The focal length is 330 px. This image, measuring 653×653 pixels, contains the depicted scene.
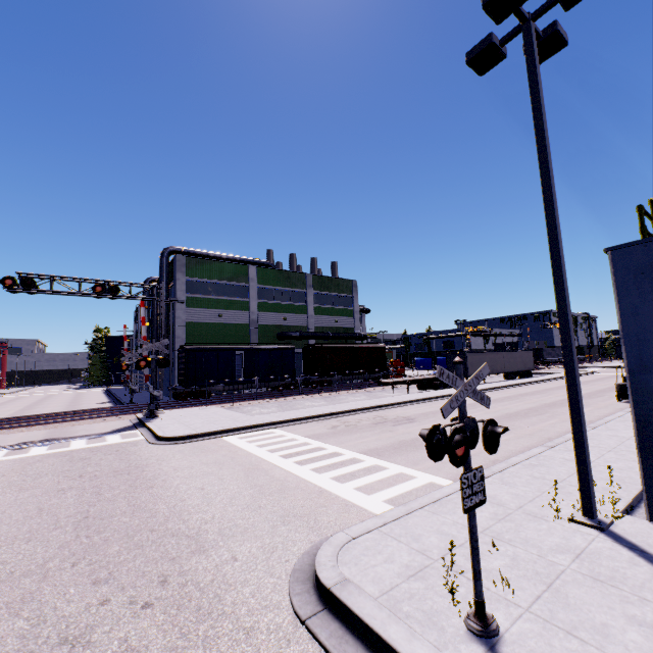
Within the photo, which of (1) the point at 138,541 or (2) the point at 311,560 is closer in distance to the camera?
(2) the point at 311,560

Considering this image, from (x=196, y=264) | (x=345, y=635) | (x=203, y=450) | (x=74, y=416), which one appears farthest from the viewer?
(x=196, y=264)

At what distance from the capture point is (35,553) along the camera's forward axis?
6.06m

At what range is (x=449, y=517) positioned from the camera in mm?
6148

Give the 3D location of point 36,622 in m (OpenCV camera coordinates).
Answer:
(-3.87, 3.95, 4.36)

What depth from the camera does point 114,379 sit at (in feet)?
262

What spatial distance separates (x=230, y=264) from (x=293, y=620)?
1444 inches

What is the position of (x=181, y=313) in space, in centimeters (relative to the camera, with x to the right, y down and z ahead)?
(-1499, -131, 3366)

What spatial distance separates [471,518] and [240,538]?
4.60 meters

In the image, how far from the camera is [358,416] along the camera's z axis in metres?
19.4

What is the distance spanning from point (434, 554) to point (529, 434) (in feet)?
35.0

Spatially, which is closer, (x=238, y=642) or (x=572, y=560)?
(x=238, y=642)

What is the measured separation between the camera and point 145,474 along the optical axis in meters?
10.3

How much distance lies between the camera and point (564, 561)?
4.71m

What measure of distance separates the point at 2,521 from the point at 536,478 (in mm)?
12507

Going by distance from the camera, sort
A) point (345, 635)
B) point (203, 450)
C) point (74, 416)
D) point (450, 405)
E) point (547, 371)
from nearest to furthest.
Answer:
point (450, 405), point (345, 635), point (203, 450), point (74, 416), point (547, 371)

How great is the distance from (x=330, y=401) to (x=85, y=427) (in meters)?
17.7

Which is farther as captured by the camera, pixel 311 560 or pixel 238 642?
pixel 311 560

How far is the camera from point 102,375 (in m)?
77.6

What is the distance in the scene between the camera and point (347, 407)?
21.6m

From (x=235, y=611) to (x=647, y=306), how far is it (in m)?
8.19

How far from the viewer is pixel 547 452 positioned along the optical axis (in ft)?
32.5

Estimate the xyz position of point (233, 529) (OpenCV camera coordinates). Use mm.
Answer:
(-1898, 4117, 6637)
